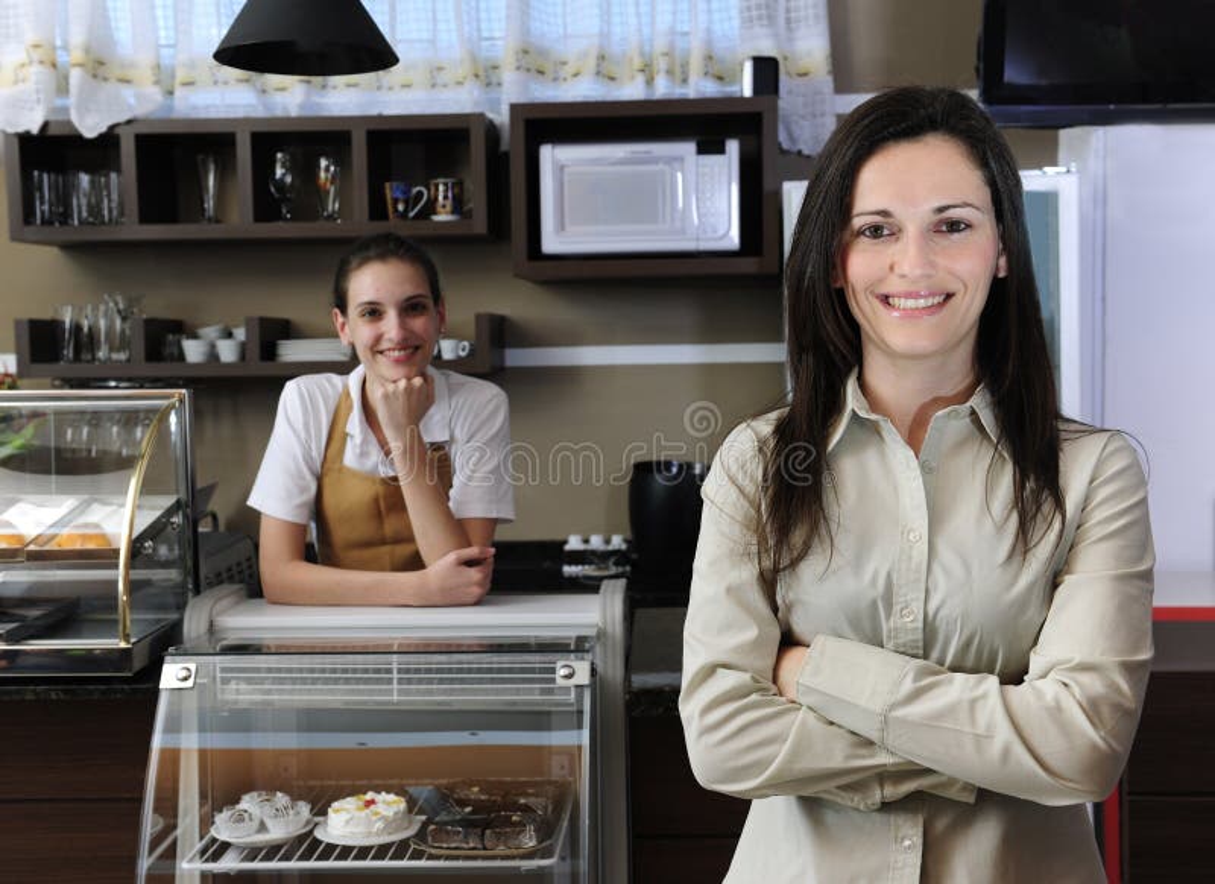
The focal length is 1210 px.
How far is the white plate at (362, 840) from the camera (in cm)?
185.5
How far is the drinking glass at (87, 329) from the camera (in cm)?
344.5
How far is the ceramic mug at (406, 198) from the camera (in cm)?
337.3
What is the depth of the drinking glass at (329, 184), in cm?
345.9
